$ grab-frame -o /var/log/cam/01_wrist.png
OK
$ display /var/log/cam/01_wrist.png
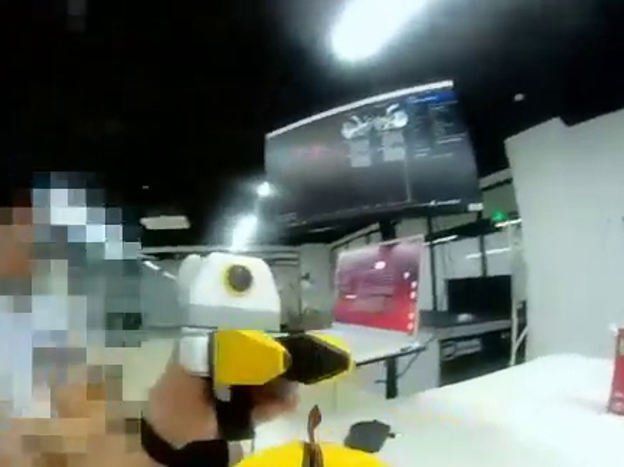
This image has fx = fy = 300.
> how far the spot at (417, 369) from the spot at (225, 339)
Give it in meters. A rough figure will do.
2.3 m
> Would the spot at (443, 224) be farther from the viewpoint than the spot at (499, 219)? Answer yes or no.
yes
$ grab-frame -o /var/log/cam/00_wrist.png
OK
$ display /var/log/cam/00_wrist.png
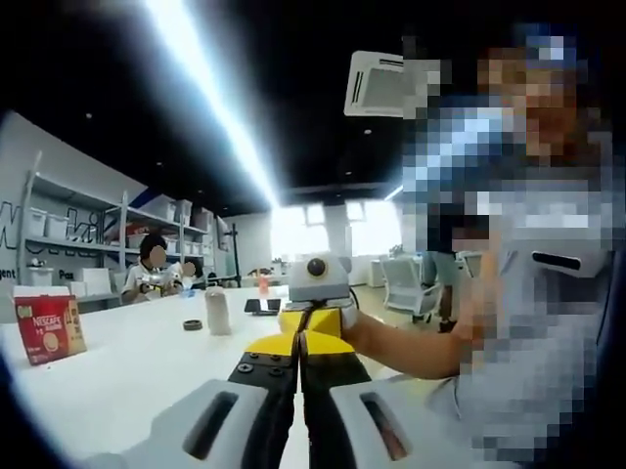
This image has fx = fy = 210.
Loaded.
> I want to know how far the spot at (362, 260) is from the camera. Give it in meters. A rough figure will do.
4.9 m
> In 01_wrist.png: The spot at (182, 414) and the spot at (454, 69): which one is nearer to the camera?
the spot at (182, 414)
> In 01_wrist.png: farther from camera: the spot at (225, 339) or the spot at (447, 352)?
the spot at (447, 352)
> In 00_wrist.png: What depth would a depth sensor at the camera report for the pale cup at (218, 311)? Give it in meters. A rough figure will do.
0.6 m
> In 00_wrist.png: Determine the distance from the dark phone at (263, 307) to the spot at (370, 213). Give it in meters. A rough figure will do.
4.6 m
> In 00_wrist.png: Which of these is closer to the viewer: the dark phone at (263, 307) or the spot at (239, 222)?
the dark phone at (263, 307)
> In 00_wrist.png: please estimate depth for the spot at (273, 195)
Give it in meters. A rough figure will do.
4.6 m
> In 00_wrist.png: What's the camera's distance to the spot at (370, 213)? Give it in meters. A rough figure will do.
5.0 m
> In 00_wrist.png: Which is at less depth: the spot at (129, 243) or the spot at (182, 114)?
the spot at (182, 114)
